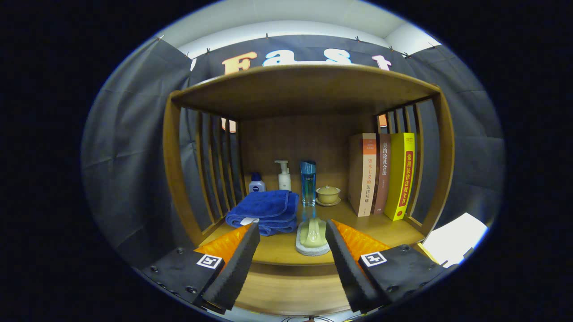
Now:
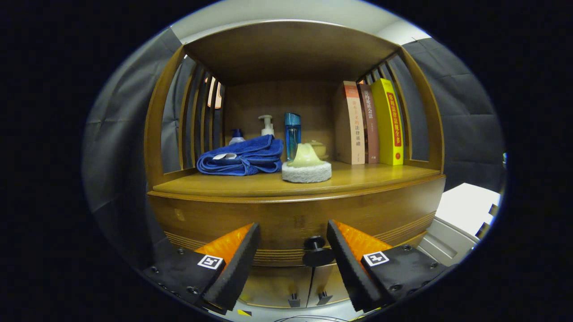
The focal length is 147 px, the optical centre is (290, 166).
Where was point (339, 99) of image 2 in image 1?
[356, 149]
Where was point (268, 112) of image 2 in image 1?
[283, 155]
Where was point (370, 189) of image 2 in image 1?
hidden
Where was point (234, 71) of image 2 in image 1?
[245, 112]
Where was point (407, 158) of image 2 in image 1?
[407, 215]
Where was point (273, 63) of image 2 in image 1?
[287, 105]
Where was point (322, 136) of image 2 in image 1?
[336, 179]
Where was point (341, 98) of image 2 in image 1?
[358, 151]
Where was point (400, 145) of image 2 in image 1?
[404, 204]
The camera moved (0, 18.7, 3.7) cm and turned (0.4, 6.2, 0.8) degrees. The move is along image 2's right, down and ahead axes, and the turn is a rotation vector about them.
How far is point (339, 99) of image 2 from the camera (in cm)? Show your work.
In image 1: (356, 149)
Lens distortion: too large to triangulate
Estimated depth ≈ 42.0 cm
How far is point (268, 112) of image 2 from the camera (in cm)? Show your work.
In image 1: (283, 155)
Lens distortion: too large to triangulate
Estimated depth ≈ 52.5 cm
